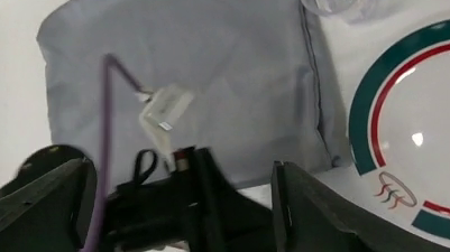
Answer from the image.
Horizontally, the plate at 449,120 is offset from the gripper to the right.
The plate at 449,120 lies ahead of the gripper tips, along the gripper axis, by 17.6 centimeters.
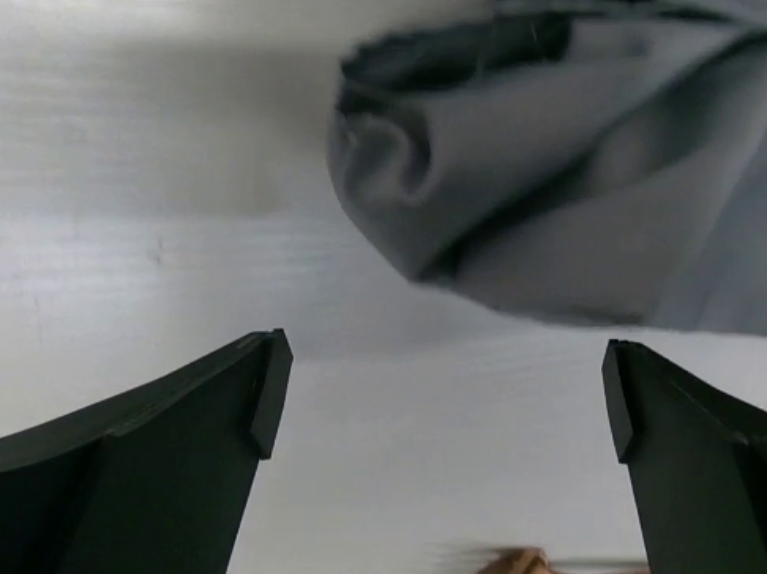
Horizontally, the cloth at 696,125 is offset from the gripper to the right.
The cloth at 696,125 lies ahead of the gripper tips, along the gripper axis, by 5.8 centimeters.
